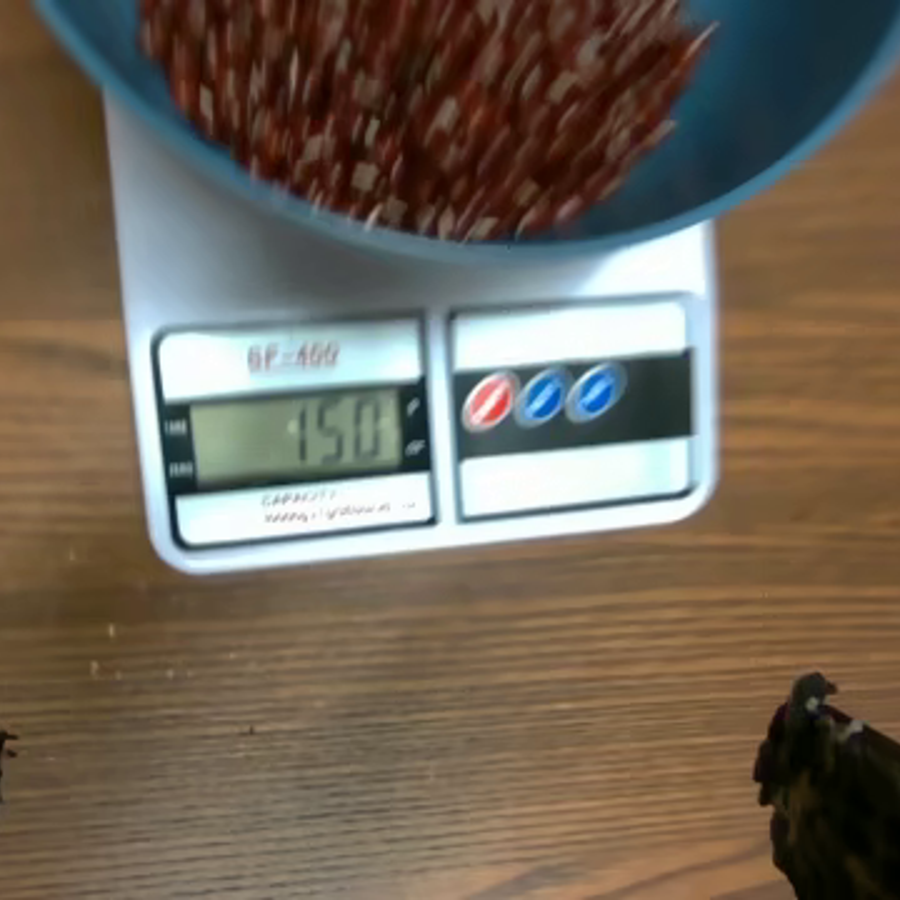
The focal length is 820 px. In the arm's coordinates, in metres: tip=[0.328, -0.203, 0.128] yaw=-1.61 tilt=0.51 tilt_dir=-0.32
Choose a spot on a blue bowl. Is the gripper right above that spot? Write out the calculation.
Blue bowl: at (798, 61)
Going straight down, the gripper lands at: (316, 586)
Error right in the picture ≈ 0.087 m
Error up in the picture ≈ 0.111 m
Picture right, in the arm's axes = (cos(yaw), sin(yaw)) = (cos(-1.61), sin(-1.61)) = (-0.039, -0.999)
Picture up, in the arm's axes = (-sin(yaw), cos(yaw)) = (0.999, -0.039)
Move = error right · picture right + error up · picture up = 0.087 · (-0.039, -0.999) + 0.111 · (0.999, -0.039) = (0.107, -0.091) m
New position = tip + move = (0.328, -0.203) + (0.107, -0.091) = (0.435, -0.294) m
Length of the move = √(0.107² + (-0.091)²) = 0.140 m
Lined up (within 0.02 m)? 0.140 ≥ 0.02, so no
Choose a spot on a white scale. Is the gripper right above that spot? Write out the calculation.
White scale: at (398, 403)
Going straight down, the gripper lands at: (316, 586)
Error right in the picture ≈ 0.020 m
Error up in the picture ≈ 0.050 m
Picture right, in the arm's axes = (cos(yaw), sin(yaw)) = (cos(-1.61), sin(-1.61)) = (-0.039, -0.999)
Picture up, in the arm's axes = (-sin(yaw), cos(yaw)) = (0.999, -0.039)
Move = error right · picture right + error up · picture up = 0.020 · (-0.039, -0.999) + 0.050 · (0.999, -0.039) = (0.049, -0.022) m
New position = tip + move = (0.328, -0.203) + (0.049, -0.022) = (0.377, -0.225) m
Length of the move = √(0.049² + (-0.022)²) = 0.054 m
Lined up (within 0.02 m)? 0.054 ≥ 0.02, so no
